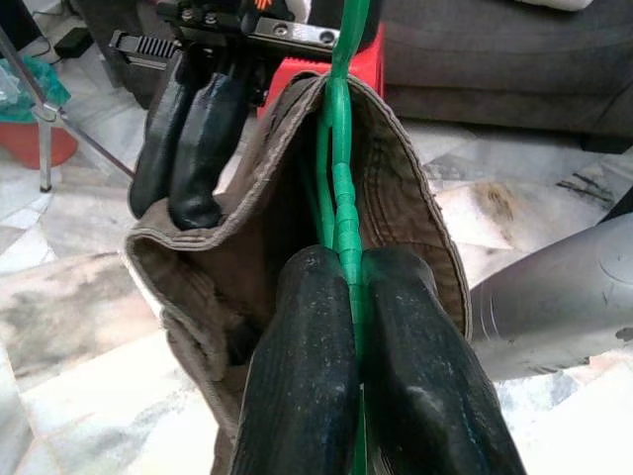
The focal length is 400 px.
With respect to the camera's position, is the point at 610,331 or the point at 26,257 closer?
the point at 610,331

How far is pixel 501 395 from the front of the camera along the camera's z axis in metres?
0.814

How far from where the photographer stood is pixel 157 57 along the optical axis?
0.667 feet

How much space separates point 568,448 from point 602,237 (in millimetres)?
694

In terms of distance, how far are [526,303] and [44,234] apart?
4.006 ft

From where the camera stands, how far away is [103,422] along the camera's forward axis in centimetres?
80.9

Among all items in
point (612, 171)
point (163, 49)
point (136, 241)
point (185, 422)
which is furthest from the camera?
point (612, 171)

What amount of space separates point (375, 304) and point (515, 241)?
1127 millimetres

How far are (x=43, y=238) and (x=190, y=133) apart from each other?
1173mm

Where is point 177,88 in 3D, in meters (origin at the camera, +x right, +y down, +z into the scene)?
(-0.065, -0.068, 0.182)

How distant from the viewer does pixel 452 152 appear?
1296mm

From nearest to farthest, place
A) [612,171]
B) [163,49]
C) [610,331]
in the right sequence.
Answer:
[163,49]
[610,331]
[612,171]

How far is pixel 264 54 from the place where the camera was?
184 mm

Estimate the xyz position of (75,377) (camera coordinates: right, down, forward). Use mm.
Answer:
(-533, 308, 862)

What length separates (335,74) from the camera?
0.101 metres

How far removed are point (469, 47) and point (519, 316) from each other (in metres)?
0.934

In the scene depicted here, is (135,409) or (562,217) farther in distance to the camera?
(562,217)

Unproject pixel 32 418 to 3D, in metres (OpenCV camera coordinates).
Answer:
(-0.592, 0.373, 0.813)

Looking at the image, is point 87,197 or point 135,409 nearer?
point 135,409

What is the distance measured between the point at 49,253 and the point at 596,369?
1353 mm

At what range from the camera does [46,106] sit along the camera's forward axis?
967 mm

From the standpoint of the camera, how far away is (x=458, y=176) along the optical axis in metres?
1.228

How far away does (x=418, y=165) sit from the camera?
0.129 metres
